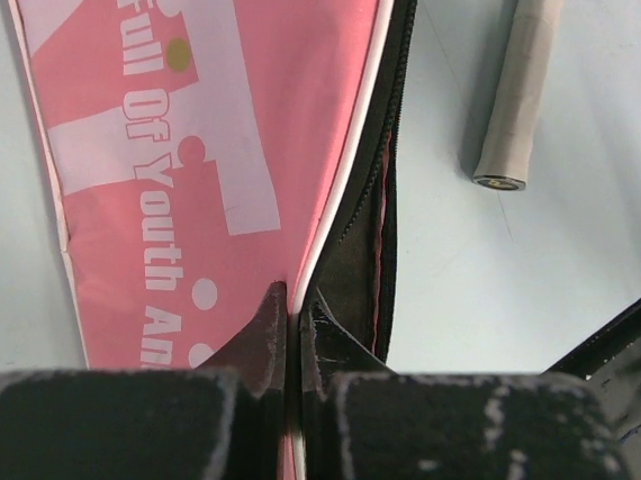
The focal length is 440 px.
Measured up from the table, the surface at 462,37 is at 0 centimeters.
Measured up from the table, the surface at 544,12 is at 2 centimeters.
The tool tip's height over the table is 9 centimeters.
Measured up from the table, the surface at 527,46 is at 2 centimeters.
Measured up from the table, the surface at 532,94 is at 2 centimeters.
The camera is 23 centimeters above the table.
